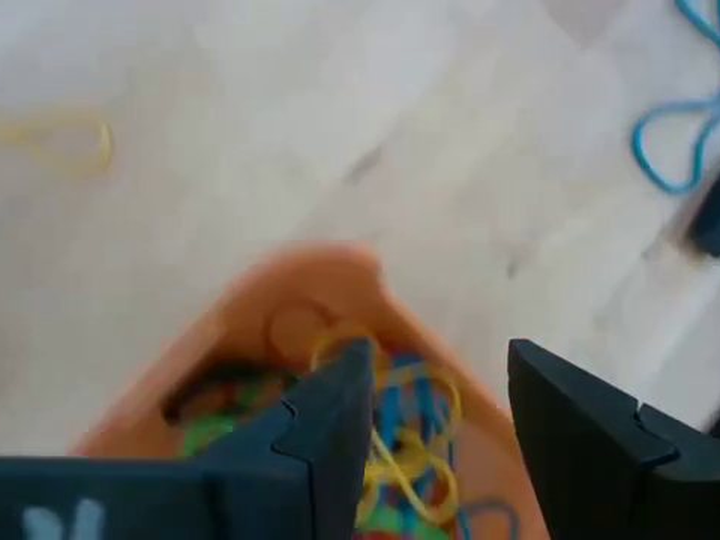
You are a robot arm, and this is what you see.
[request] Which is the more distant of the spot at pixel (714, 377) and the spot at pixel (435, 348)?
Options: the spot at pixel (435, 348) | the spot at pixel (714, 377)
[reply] the spot at pixel (714, 377)
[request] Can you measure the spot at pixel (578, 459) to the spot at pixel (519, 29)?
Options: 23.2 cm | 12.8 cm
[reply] 23.2 cm
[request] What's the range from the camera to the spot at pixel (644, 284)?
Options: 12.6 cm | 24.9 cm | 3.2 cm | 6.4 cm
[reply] 24.9 cm
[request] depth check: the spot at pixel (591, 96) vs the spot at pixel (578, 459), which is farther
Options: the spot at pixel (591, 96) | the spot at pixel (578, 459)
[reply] the spot at pixel (591, 96)
